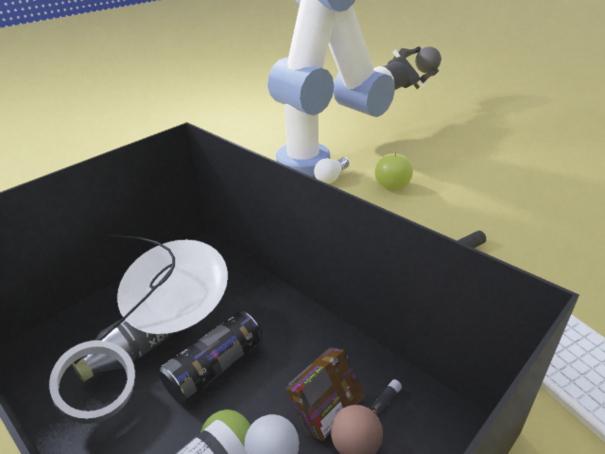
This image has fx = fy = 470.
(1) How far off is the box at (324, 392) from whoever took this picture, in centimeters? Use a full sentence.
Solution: Relative to the camera, the box at (324, 392) sits at a depth of 53.8 centimetres.
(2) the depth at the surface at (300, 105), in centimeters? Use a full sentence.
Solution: Seen from the camera, the surface at (300, 105) lies at a depth of 93.9 centimetres.
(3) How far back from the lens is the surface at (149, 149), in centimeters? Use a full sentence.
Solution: In this image, the depth of the surface at (149, 149) is roughly 72.9 centimetres.
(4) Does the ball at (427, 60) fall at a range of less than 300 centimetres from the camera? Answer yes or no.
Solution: Yes
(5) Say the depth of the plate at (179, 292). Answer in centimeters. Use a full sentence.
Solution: The depth at the plate at (179, 292) is 65.3 centimetres.
